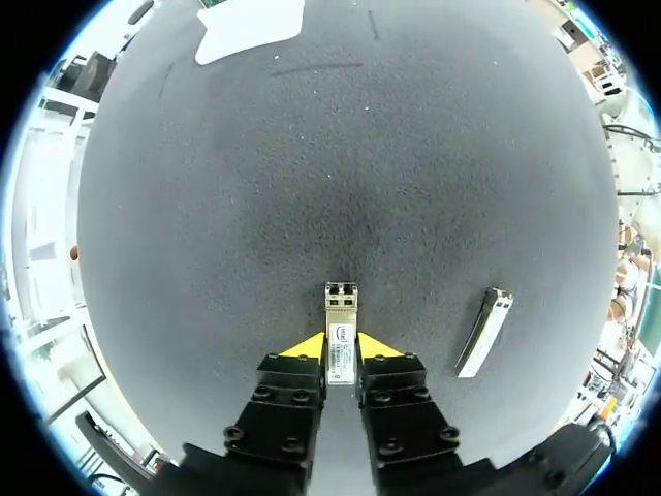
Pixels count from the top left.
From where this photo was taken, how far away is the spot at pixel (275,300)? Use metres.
approximately 0.104 m
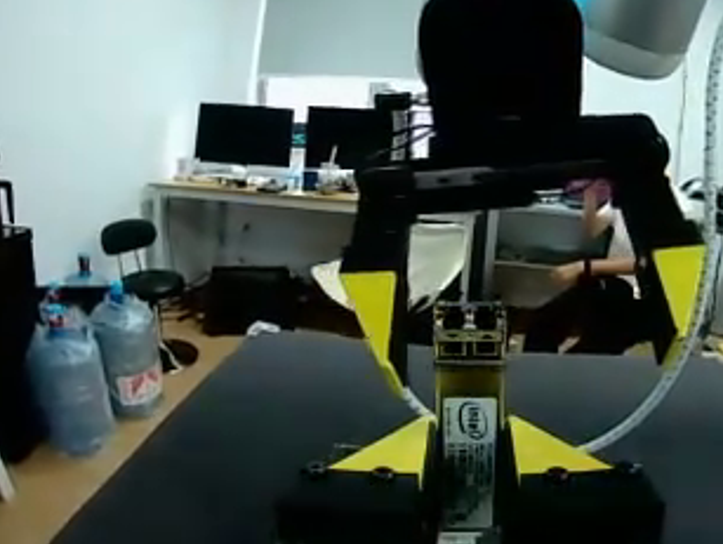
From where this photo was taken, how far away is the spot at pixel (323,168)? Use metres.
approximately 2.612 m
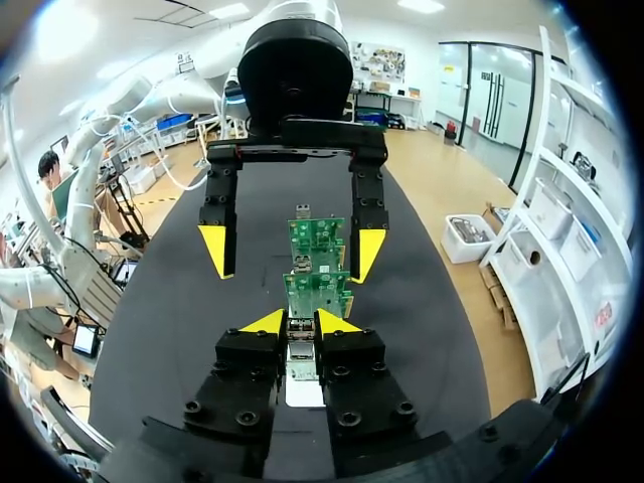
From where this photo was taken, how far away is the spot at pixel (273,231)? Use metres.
approximately 0.451 m
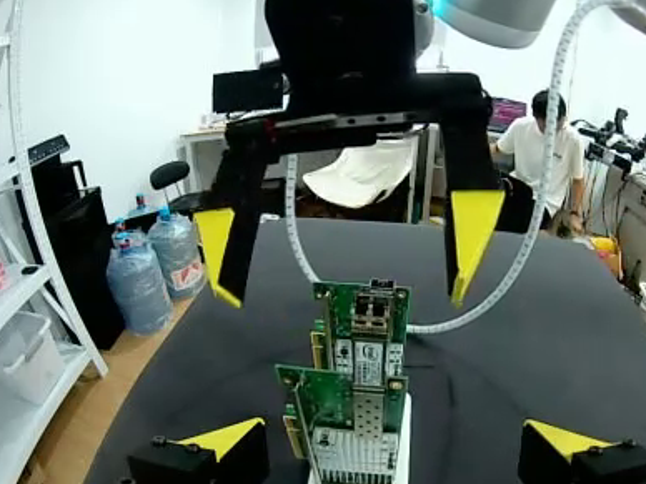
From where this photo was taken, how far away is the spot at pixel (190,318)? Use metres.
approximately 0.442 m
